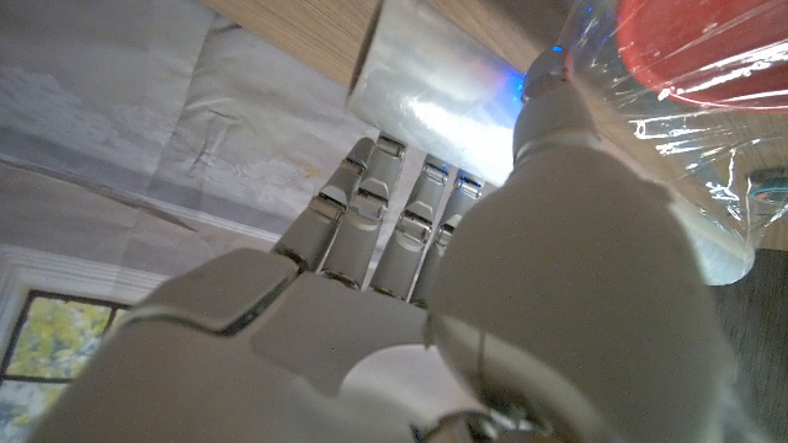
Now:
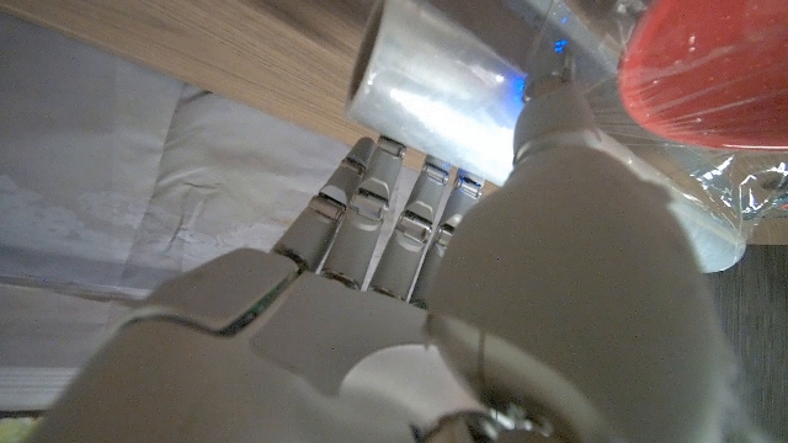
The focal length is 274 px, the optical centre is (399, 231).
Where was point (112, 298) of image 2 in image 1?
[140, 205]
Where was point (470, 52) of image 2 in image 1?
moved
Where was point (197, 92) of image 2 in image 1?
[227, 25]
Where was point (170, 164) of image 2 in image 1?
[198, 90]
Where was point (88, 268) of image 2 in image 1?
[119, 175]
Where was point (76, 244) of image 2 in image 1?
[110, 150]
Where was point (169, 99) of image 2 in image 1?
[200, 27]
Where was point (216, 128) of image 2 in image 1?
[242, 62]
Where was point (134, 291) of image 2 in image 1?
[159, 203]
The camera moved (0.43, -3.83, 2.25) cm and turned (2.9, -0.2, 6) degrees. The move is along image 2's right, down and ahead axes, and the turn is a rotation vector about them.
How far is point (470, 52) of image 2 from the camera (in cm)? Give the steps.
In image 1: it moved, so can't triangulate
Depth ≈ 9.8 cm
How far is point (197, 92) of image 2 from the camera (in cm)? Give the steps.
In image 1: (227, 25)
Lens distortion: small, but non-square pixels can throw off triangulation
Depth ≈ 29.0 cm
